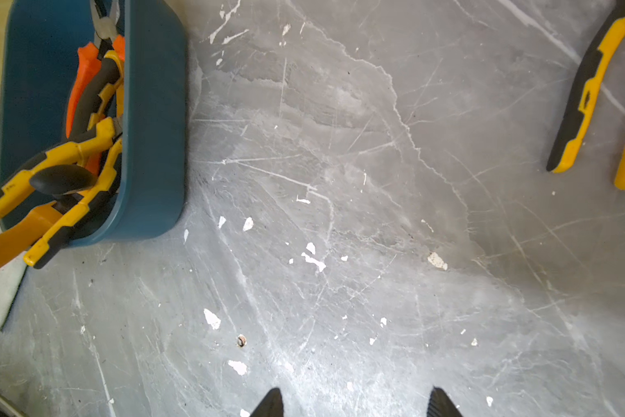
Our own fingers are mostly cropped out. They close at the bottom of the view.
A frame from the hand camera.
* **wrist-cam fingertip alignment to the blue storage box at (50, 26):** Left 301 millimeters and up 147 millimeters.
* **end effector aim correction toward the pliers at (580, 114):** Right 140 millimeters and up 80 millimeters.
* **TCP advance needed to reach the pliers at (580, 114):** 124 millimeters.
